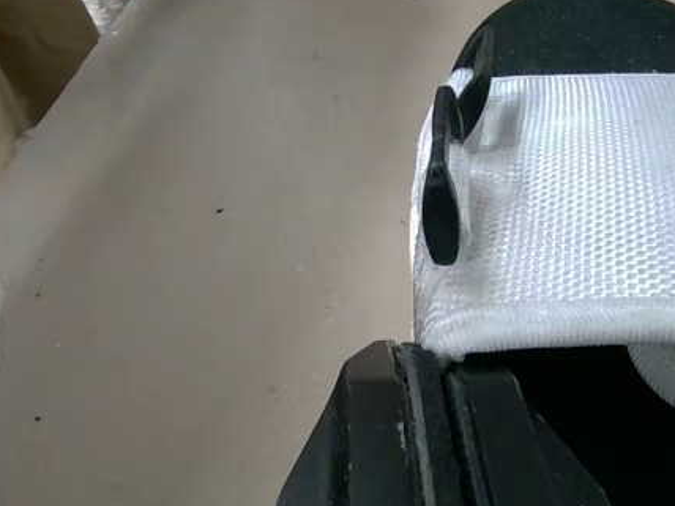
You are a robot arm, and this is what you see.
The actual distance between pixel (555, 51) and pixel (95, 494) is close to 13 centimetres.
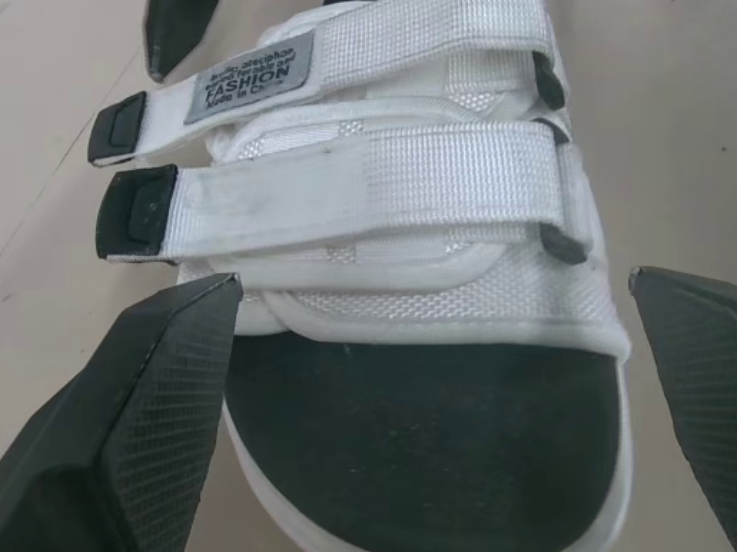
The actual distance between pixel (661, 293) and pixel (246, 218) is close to 8 centimetres.
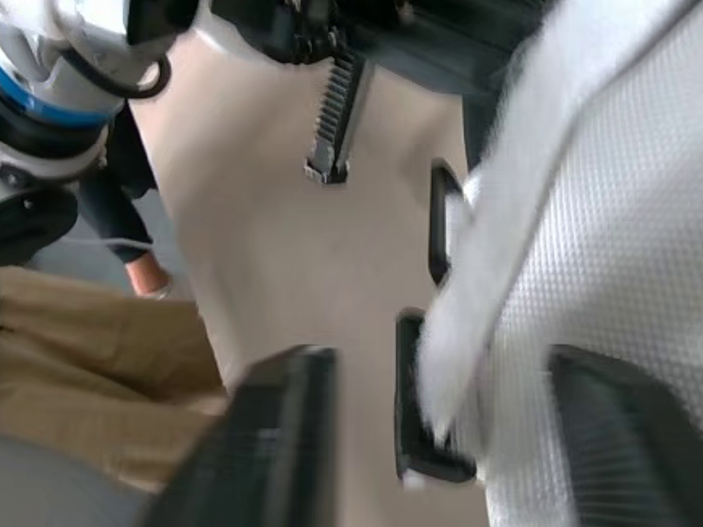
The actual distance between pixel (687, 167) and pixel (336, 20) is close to 10 centimetres.
